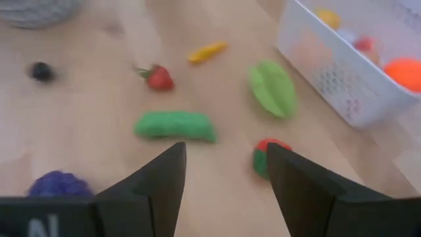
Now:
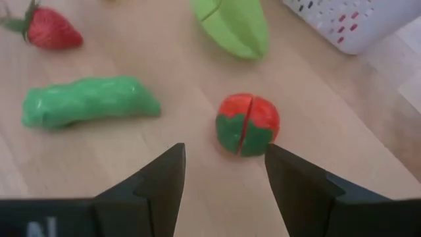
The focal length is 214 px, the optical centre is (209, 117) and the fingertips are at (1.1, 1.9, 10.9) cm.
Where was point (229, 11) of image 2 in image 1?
[271, 84]
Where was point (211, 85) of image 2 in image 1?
[251, 130]
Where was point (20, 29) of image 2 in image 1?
[145, 77]
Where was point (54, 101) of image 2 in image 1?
[157, 122]
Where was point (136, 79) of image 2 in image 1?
[205, 117]
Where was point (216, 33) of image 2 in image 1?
[261, 97]
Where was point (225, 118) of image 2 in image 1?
[258, 152]
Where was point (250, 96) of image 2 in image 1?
[277, 140]
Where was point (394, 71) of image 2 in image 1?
[391, 147]
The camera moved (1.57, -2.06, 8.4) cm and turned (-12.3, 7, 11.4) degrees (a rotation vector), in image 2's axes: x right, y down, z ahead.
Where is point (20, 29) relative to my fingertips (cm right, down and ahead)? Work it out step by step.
In image 1: (145, 77)
Lens distortion: small
With the camera's turn undone = (145, 77) rotated by (12.3, -7, -11.4) degrees = (98, 42)
Shift in x = 98 − 20 = 78 px
Pixels from centre = 98 − 209 = -111 px
Depth = (focal length × move right − pixels from centre × move ahead) / shift = (214 × 1.57 − (-111) × 8.4) / 78 = (335.98 − (-932.4)) / 78 = 1268.38 / 78 = 16.3 cm
Right of the camera ≈ -14.6 cm
Down from the camera ≈ -6.7 cm
From the fingertips = (right, down, depth) − fingertips = (-14.6, -6.7, 16.3) − (1.1, 1.9, 10.9) = (-15.7, -8.6, 5.4) cm
If I closed now, would that point be between the fingertips? no
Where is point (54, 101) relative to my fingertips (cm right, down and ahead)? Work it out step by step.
In image 1: (157, 122)
Lens distortion: small
With the camera's turn undone = (157, 122) rotated by (12.3, -7, -11.4) degrees = (125, 89)
Shift in x = 125 − 54 = 71 px
Pixels from centre = 125 − 209 = -84 px
Depth = (focal length × move right − pixels from centre × move ahead) / shift = (214 × 1.57 − (-84) × 8.4) / 71 = (335.98 − (-705.6)) / 71 = 1041.58 / 71 = 14.7 cm
Right of the camera ≈ -10.9 cm
Down from the camera ≈ -1.1 cm
From the fingertips = (right, down, depth) − fingertips = (-10.9, -1.1, 14.7) − (1.1, 1.9, 10.9) = (-12.0, -3.0, 3.8) cm
If I closed now, would that point be between the fingertips? no
